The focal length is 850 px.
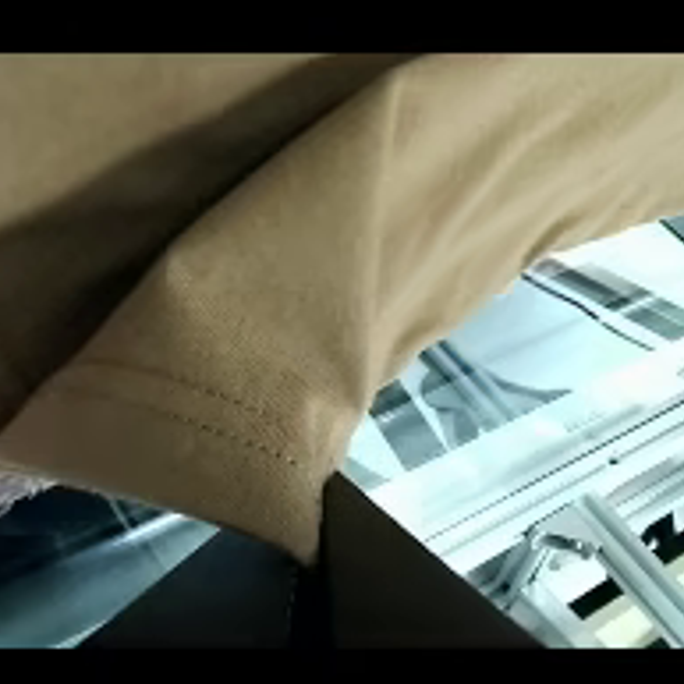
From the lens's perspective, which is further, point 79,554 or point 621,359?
point 621,359

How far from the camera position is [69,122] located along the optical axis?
16.0 centimetres

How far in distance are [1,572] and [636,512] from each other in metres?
0.507

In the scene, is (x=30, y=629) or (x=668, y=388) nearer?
(x=30, y=629)

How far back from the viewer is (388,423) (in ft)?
1.204

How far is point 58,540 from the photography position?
0.287 metres

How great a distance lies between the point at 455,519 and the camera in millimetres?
474

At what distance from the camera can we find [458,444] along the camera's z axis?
412 millimetres

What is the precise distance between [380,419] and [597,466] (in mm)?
215

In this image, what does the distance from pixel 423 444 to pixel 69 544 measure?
169 mm

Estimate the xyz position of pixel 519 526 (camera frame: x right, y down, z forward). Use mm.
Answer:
(102, 106, 491)

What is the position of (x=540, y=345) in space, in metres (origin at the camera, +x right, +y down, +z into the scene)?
(0.091, 0.002, 0.393)

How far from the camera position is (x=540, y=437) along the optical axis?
0.457 meters

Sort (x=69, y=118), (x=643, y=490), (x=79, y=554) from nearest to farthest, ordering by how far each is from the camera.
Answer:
(x=69, y=118), (x=79, y=554), (x=643, y=490)

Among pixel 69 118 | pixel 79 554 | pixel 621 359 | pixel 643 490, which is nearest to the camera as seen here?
pixel 69 118

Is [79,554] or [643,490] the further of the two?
[643,490]

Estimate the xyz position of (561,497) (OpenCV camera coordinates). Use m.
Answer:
(0.129, 0.092, 0.502)

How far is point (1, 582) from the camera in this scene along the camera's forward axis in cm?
28.4

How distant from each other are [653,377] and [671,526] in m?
0.303

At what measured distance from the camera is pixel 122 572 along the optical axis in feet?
1.031

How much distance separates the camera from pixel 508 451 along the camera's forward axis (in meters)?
0.448

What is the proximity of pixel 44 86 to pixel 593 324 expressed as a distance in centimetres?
31.0

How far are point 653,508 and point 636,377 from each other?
0.234 metres
